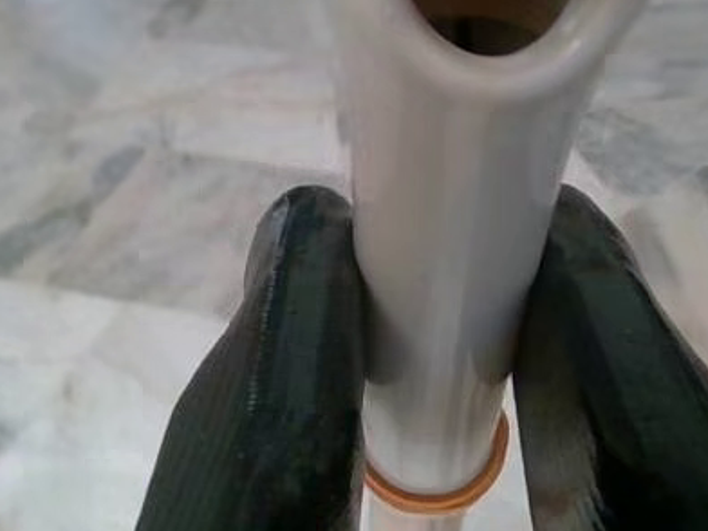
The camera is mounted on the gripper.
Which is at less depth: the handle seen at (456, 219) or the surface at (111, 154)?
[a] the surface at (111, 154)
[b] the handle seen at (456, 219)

[b]

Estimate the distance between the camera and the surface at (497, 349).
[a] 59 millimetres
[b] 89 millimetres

[b]

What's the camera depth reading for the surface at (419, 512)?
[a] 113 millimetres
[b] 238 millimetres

[a]

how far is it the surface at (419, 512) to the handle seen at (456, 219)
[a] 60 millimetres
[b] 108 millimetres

[a]

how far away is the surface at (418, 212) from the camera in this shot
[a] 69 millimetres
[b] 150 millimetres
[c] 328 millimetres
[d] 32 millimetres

[a]

